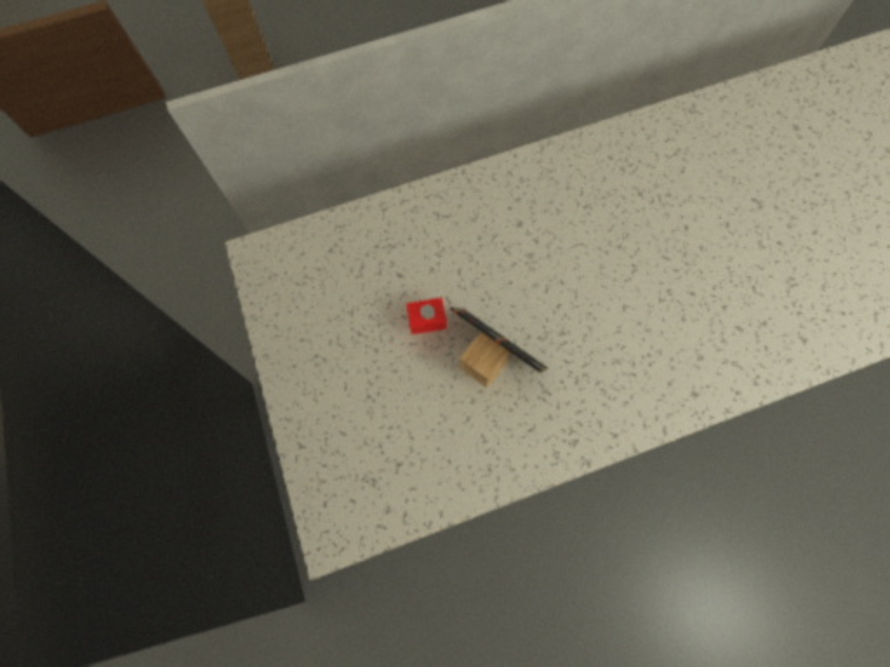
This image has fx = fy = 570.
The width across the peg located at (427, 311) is 2 cm.
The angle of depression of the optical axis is 68 deg.
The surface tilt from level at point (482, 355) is 0 deg.
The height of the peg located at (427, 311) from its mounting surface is 1 cm.
